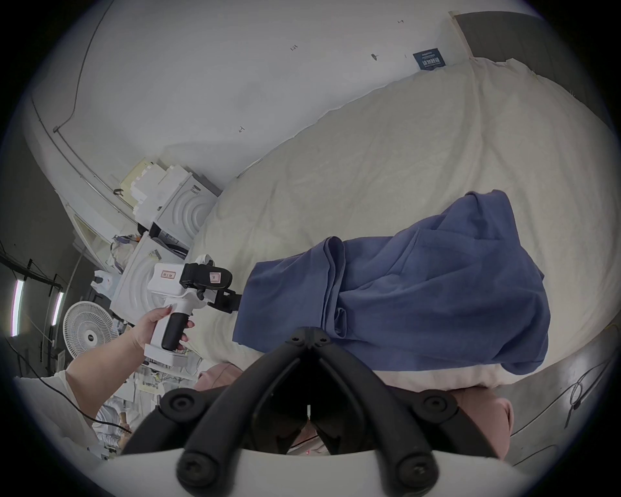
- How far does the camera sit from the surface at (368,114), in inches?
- The camera is 20 in from the surface at (368,114).
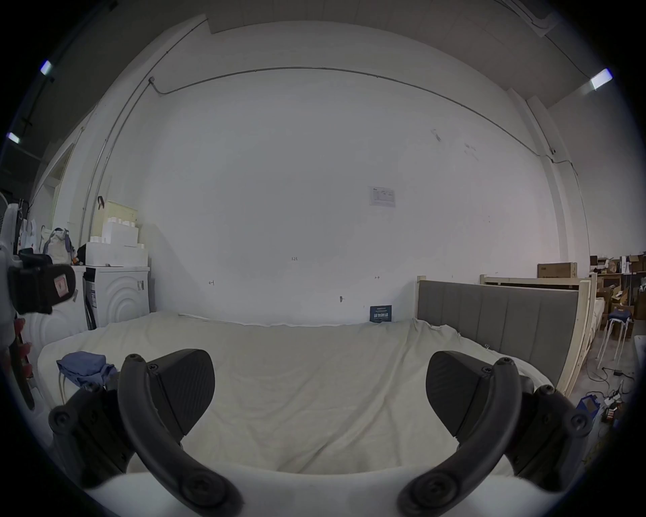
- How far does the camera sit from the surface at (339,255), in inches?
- The camera is 54 in from the surface at (339,255).
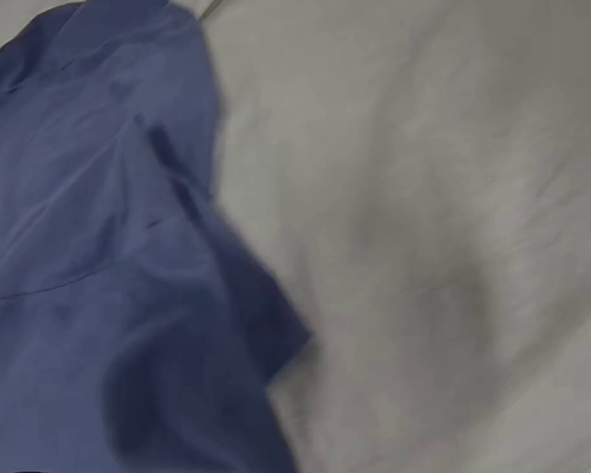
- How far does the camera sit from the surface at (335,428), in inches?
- The camera is 6 in from the surface at (335,428).
